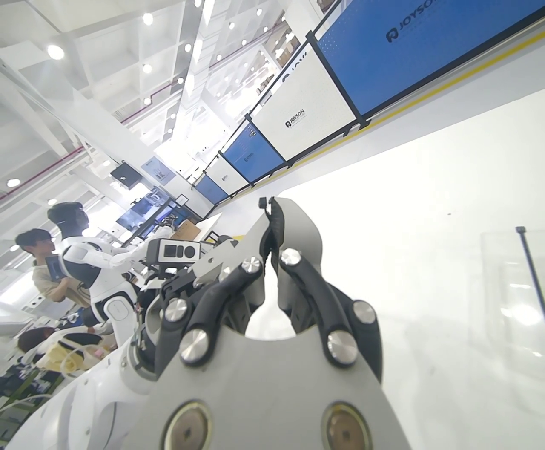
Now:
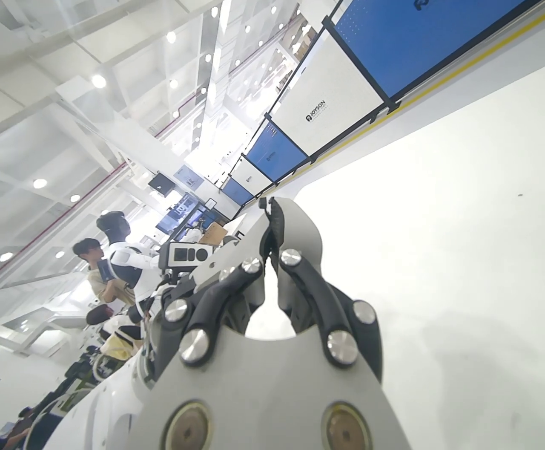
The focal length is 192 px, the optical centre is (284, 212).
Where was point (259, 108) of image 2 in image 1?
[239, 107]
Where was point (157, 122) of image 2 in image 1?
[125, 107]
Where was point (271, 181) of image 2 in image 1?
[247, 182]
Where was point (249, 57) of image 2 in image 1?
[231, 54]
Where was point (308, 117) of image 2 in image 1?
[288, 123]
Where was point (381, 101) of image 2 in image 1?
[354, 117]
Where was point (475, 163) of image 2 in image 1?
[419, 186]
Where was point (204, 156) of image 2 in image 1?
[177, 149]
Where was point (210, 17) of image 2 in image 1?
[193, 6]
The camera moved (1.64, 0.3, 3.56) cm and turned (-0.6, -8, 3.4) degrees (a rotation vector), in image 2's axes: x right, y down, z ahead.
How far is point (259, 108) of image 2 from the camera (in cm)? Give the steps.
In image 1: (239, 107)
Lens distortion: small
Without the rotation = (239, 107) rotated by (0.6, 8, -3.4) degrees = (260, 109)
Parallax in x = 260 - 259 = 1 px, too small to triangulate
Depth by eye ≈ 555.8 cm
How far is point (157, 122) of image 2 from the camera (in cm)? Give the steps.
In image 1: (125, 107)
Lens distortion: small
Without the rotation = (125, 107) rotated by (0.6, 8, -3.4) degrees = (160, 123)
Parallax in x = 160 - 157 = 3 px, too small to triangulate
Depth by eye ≈ 454.5 cm
